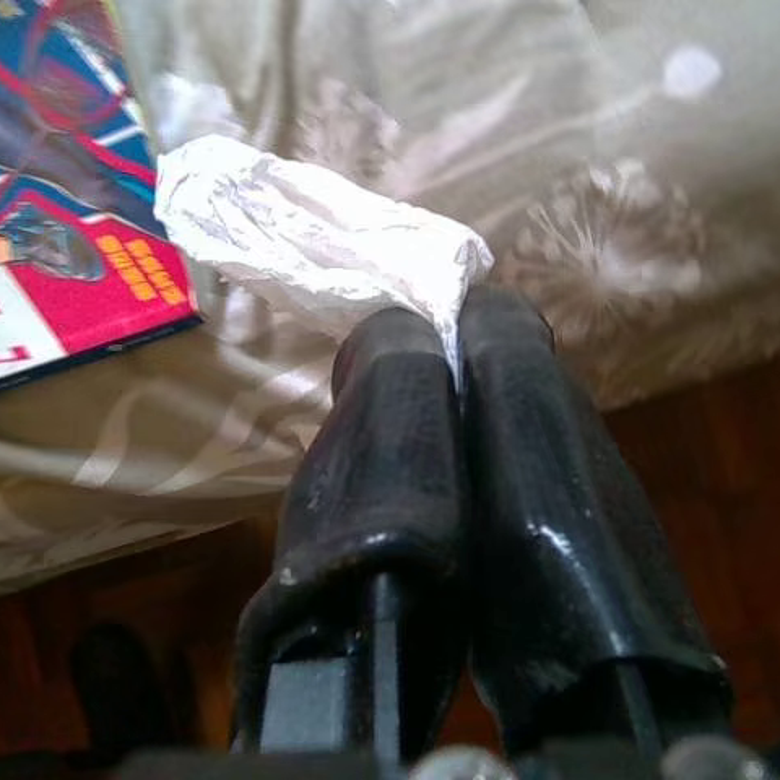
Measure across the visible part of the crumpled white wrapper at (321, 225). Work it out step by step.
Actual size ~ 2.4 cm
Edge pixels: (289, 311), (341, 176)
Size in pixels = sqrt((341 - 289)**2 + (311 - 176)**2) = 145 px
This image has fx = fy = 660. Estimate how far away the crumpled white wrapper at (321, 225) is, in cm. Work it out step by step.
Distance = focal length * actual size / size in pixels = 660 * 2.4 / 145 = 10.9 cm
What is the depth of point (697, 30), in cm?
25.3
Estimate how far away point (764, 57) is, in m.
0.256
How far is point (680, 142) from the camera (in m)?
0.264
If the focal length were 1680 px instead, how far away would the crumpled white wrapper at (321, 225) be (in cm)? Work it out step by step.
Distance = focal length * actual size / size in pixels = 1680 * 2.4 / 145 = 27.8 cm
